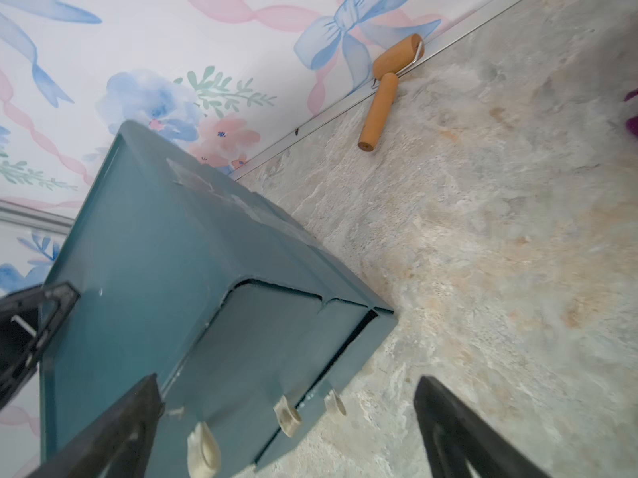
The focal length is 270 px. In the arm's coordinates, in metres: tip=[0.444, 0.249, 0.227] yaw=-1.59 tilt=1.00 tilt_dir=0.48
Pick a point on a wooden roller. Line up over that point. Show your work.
Wooden roller: pixel (383, 91)
Where the gripper would land: (427, 366)
Offset right in the image: about 0.002 m
Offset up in the image: about 0.294 m
Image right, in the arm's axes = (cos(yaw), sin(yaw)) = (cos(-1.59), sin(-1.59)) = (-0.019, -1.000)
Image up, in the arm's axes = (-sin(yaw), cos(yaw)) = (1.000, -0.019)
Move = offset right * image right + offset up * image up = 0.002 * (-0.019, -1.000) + 0.294 * (1.000, -0.019) = (0.294, -0.008) m
Goal = tip + move = (0.444, 0.249) + (0.294, -0.008) = (0.738, 0.241) m
Length of the move = sqrt(0.294^2 + (-0.008)^2) = 0.294 m
Lined up before moving (within 0.02 m)? 0.294 >= 0.02, so no
